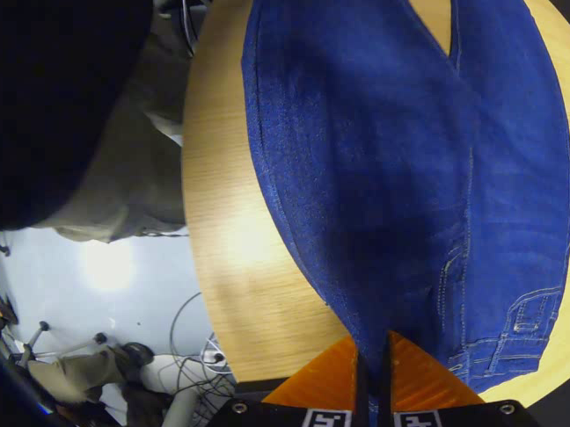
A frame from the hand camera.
Prompt: Work out whether the point at (x=388, y=144) or the point at (x=331, y=365) is the more distant one.
Response: The point at (x=388, y=144), it's more distant.

Prompt: From where this photo was taken, how far away is the point at (x=515, y=155)?
Response: It's 0.179 m away.

Prompt: How much distance separates the camera from the point at (x=366, y=87)?
Response: Looks like 0.175 m.

Prompt: Guess how far the point at (x=374, y=208) is from the lens.
Response: Somewhere near 0.175 m.

Prompt: Tell me if the point at (x=368, y=83) is beyond 0.082 m from the camera. (yes/no)
Response: yes

Prompt: camera to the point at (x=361, y=164) distance pls
Response: The point at (x=361, y=164) sits about 0.173 m away.

